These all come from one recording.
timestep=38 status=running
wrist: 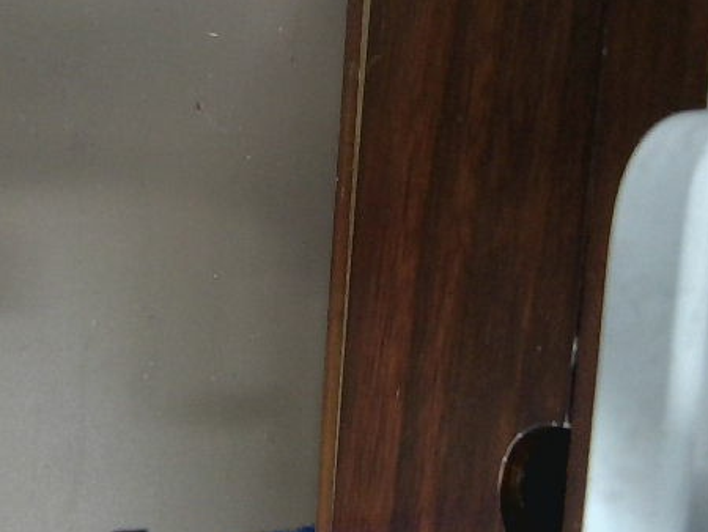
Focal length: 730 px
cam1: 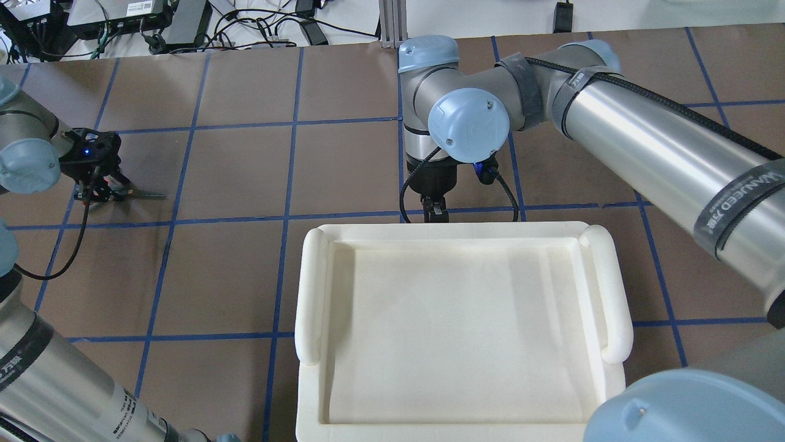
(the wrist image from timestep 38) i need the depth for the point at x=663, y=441 107 mm.
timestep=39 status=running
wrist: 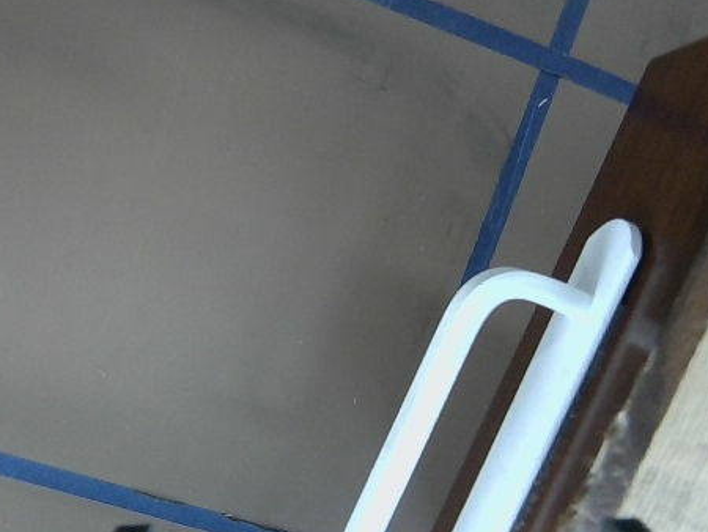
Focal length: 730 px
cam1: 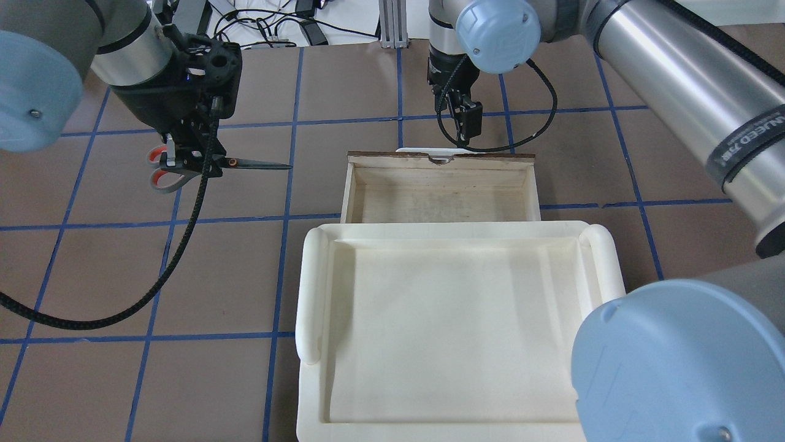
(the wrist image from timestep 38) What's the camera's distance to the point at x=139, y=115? 222 mm.
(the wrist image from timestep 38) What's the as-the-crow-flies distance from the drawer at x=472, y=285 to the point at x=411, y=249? 29 mm.
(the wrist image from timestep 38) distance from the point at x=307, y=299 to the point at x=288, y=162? 49 mm.
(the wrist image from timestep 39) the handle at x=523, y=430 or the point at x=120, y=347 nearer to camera The handle at x=523, y=430.
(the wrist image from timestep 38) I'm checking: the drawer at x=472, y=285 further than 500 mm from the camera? No.
